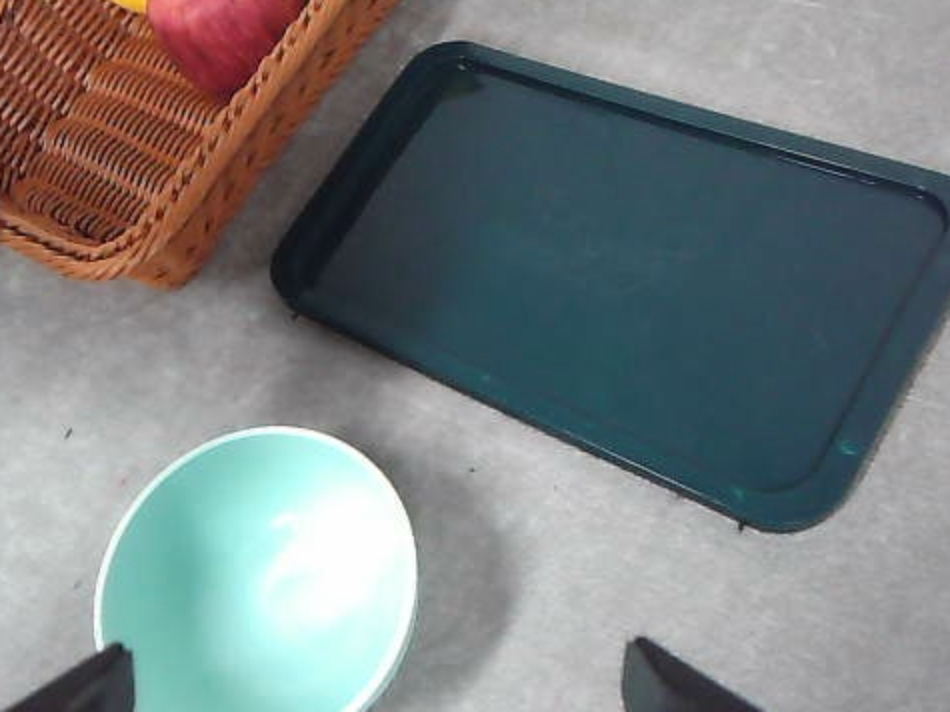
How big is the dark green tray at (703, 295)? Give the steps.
True size ~ 26.9 cm
Edges: (364, 125), (906, 377)
Size in the image = sqrt((906 - 364)**2 + (377 - 125)**2) = 598 px
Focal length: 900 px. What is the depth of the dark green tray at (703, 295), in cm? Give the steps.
Depth = focal length * true size / size in the image = 900 * 26.9 / 598 = 40.5 cm
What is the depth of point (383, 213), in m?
0.43
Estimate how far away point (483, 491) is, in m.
0.36
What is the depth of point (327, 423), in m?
0.40
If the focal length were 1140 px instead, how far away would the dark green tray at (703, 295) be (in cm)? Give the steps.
Depth = focal length * true size / size in the image = 1140 * 26.9 / 598 = 51.3 cm
